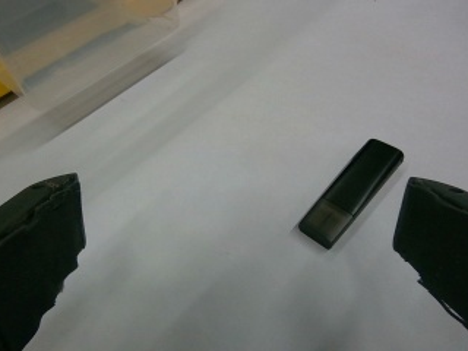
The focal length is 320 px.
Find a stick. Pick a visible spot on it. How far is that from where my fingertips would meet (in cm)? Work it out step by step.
Where the fingertips would meet: at (236, 196), depth ≈ 11.4 cm
Stick: at (351, 195), depth ≈ 14.1 cm
Ahead = object depth − fingertip depth = 14.1 − 11.4 = 2.7 cm
Right of the fingertips ≈ 5.4 cm
Down from the fingertips ≈ 0.1 cm
Straight-line distance = √(ahead² + right² + down²) = √(2.7² + 5.4² + 0.1²) = 6.0 cm
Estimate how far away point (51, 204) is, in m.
0.074
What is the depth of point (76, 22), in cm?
18.0
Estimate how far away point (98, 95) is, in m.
0.223
